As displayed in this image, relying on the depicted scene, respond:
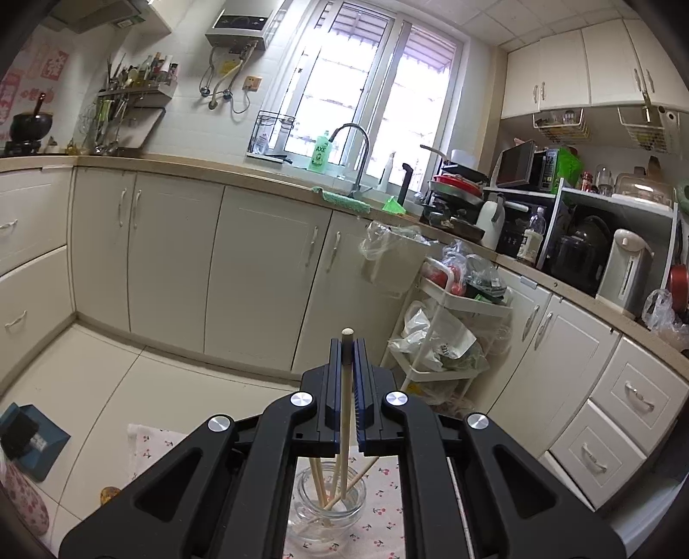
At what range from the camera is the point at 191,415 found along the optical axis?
74.7 cm

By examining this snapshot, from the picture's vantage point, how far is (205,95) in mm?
1043

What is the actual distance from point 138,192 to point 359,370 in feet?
3.357

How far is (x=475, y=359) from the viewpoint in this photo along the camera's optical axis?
84.5 centimetres

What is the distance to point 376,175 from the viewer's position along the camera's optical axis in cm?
149.0

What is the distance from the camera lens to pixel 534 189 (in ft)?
3.423

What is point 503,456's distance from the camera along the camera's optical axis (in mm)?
52

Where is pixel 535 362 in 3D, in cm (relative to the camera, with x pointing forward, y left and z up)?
(74.2, -70.1, -30.0)

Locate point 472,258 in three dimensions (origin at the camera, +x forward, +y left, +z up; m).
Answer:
(0.840, -0.449, 0.076)

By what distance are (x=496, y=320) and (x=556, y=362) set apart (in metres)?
0.307

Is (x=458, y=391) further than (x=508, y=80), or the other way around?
(x=508, y=80)

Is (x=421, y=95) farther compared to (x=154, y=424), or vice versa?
(x=421, y=95)

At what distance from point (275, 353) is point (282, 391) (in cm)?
17.4

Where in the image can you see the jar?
(327, 503)

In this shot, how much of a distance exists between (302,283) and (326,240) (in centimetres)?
17.6

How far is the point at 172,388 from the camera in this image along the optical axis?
2.658 feet

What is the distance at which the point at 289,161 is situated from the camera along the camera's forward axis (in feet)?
4.331

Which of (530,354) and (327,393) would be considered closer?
(327,393)
